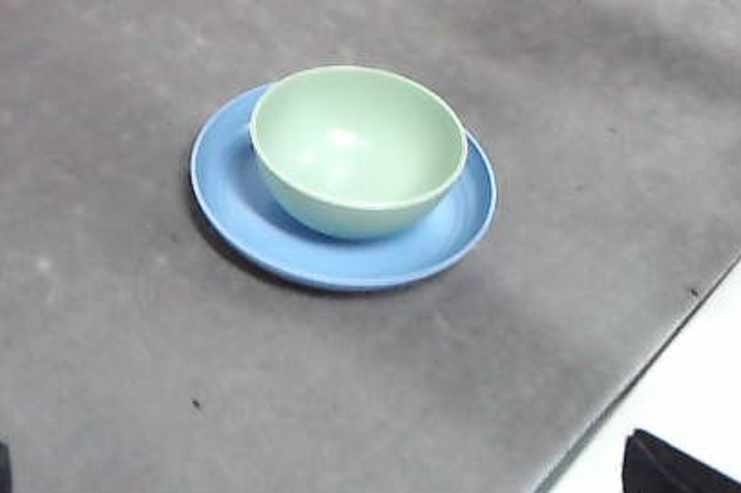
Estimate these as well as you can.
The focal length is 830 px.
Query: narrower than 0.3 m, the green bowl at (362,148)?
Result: yes
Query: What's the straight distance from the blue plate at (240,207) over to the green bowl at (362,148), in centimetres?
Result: 9.7 cm
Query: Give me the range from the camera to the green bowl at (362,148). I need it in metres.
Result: 0.565 m
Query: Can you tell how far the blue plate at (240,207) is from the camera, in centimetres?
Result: 52.9 cm
